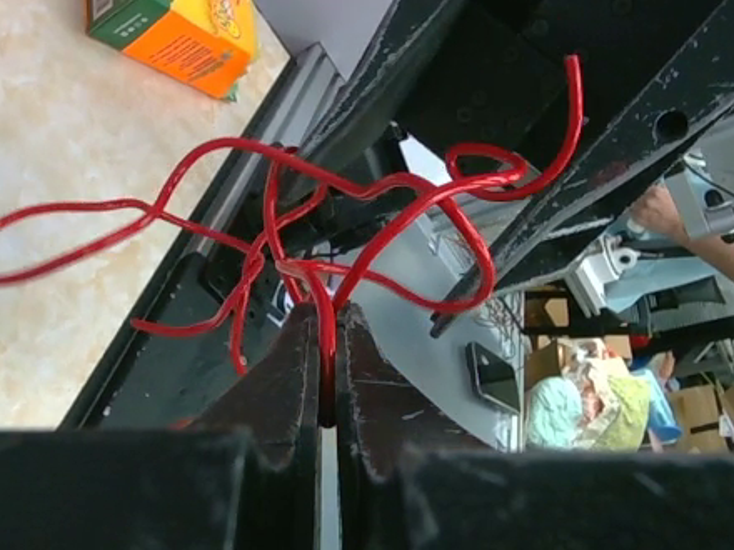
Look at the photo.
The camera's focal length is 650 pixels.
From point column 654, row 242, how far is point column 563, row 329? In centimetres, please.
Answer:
51.8 centimetres.
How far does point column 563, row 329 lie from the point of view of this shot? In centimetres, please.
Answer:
191.5 centimetres.
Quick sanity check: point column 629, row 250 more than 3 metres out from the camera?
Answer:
No.
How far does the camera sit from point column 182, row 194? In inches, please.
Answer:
20.0 inches.
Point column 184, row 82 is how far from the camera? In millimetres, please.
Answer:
543 millimetres.
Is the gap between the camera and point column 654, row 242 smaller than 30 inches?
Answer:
No.
